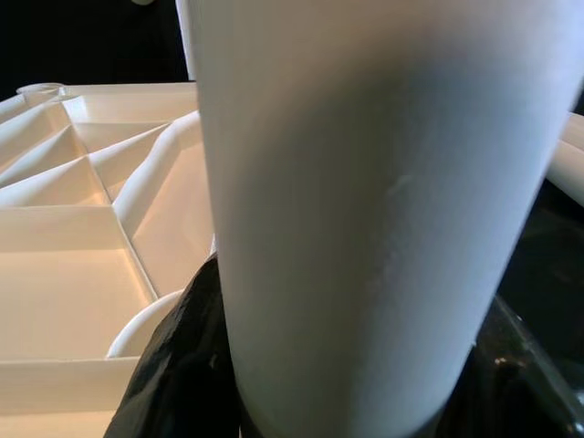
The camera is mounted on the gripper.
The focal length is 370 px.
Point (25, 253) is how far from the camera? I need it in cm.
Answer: 21.1 cm
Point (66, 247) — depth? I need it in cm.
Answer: 20.9 cm
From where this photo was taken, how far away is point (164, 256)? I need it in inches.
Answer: 7.8 in
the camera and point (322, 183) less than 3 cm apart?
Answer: nope
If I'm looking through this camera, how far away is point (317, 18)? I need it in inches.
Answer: 1.5 in
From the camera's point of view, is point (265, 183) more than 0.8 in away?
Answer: yep
